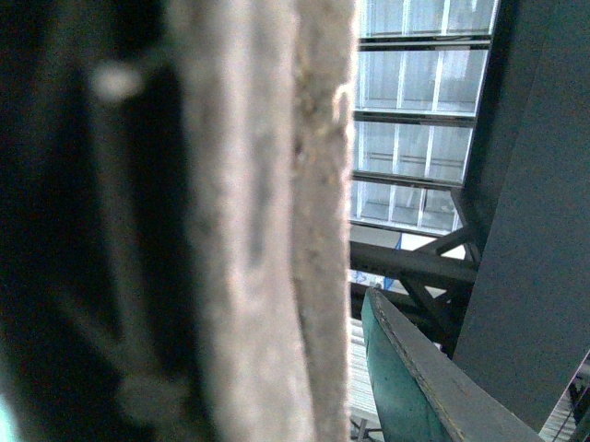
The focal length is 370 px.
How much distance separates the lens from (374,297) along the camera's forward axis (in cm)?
9.4

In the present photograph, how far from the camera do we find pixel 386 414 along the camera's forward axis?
8.1 centimetres

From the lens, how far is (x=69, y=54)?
67 mm

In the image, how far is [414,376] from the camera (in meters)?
0.07

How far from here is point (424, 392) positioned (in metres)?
0.07

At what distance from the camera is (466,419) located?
59mm
